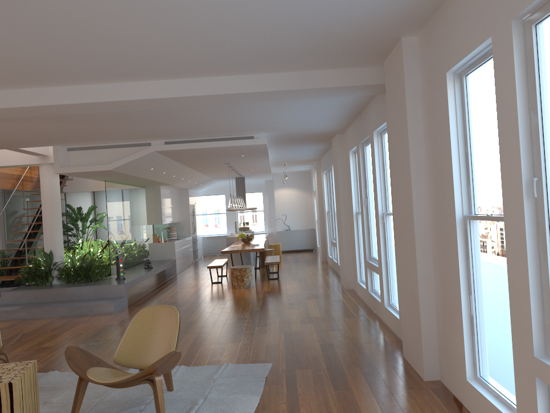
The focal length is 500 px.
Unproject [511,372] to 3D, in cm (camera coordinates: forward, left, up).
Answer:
(294, -138, -97)

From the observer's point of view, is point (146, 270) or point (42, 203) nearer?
point (42, 203)

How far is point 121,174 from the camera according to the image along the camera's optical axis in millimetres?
8918

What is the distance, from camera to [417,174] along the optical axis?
409cm

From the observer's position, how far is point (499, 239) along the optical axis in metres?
2.98

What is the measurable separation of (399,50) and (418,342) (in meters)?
2.43

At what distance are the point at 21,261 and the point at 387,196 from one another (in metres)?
7.62

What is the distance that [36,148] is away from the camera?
28.7ft

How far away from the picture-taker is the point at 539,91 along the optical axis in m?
2.43

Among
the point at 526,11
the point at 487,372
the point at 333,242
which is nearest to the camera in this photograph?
the point at 526,11

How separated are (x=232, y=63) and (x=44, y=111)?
215 cm

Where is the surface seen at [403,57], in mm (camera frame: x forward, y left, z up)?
(4100, -1045, 1214)

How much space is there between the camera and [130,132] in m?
7.27

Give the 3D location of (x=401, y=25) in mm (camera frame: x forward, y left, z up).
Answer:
(3820, -961, 1373)

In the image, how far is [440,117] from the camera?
3650mm

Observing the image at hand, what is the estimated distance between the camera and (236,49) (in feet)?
13.6

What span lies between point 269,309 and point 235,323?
2.99 feet

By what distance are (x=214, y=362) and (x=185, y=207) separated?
1076cm

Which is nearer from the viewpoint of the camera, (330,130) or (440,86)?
(440,86)

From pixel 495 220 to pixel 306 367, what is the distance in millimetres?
2392

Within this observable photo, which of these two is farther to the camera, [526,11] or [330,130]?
[330,130]

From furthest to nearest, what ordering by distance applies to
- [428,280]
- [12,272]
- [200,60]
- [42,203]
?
[12,272] > [42,203] > [200,60] > [428,280]

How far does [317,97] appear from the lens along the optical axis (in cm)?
535
